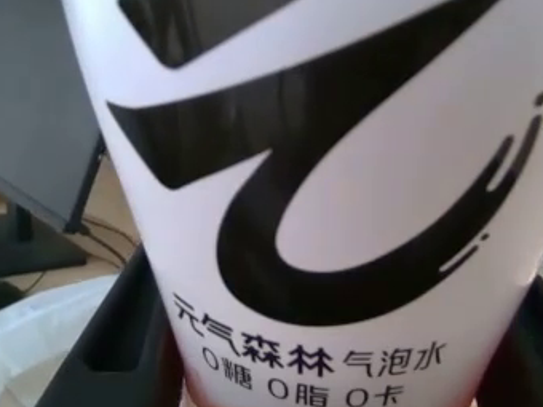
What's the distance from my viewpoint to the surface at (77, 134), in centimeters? ~61.5 centimeters
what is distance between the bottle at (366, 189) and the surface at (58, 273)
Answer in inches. ~29.8 inches
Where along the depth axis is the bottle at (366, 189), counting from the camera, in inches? ~2.1 inches
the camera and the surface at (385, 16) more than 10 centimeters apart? No
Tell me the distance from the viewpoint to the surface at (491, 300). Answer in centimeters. ~6.7 centimeters
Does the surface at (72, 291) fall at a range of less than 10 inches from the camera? No
